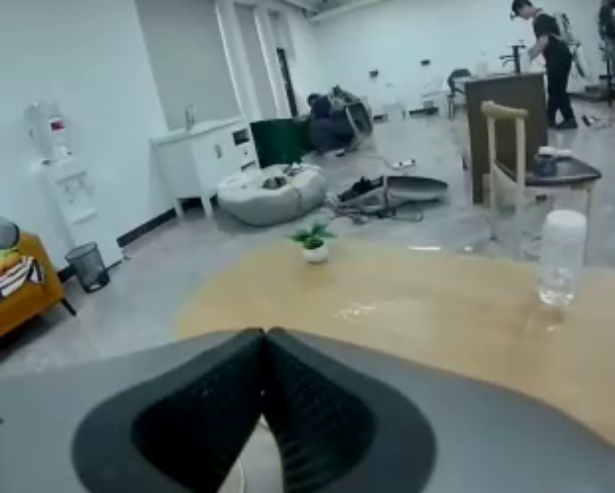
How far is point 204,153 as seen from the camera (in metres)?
2.438

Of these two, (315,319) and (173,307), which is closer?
(315,319)

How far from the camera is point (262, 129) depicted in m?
3.304

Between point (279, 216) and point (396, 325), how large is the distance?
1.656 m

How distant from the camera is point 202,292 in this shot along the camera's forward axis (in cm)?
70.5

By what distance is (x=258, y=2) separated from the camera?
12.138ft

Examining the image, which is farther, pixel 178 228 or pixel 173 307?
pixel 178 228

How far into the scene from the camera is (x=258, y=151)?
344.6 centimetres

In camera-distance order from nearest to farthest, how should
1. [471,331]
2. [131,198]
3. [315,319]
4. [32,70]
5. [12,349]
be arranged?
[471,331]
[315,319]
[12,349]
[32,70]
[131,198]

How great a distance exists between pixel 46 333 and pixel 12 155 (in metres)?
1.231

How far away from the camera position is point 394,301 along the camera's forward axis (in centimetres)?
57.0

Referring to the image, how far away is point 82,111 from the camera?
5.824 ft

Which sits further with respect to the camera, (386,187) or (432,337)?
(386,187)

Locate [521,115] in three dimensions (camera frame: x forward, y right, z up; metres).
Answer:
(0.839, 0.734, 0.398)

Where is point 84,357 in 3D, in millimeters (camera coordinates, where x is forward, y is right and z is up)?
(1145, -990, -558)

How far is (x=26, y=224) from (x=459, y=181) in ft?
10.591

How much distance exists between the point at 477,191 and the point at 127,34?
315.9 cm

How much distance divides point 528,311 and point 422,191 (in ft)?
5.495

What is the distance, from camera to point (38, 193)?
1593 millimetres

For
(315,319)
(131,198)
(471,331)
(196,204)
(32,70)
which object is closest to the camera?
(471,331)

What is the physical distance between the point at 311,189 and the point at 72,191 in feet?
5.616

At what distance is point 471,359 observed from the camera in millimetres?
421

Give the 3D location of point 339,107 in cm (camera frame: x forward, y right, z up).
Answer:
(325.1, 40.4, 161.0)
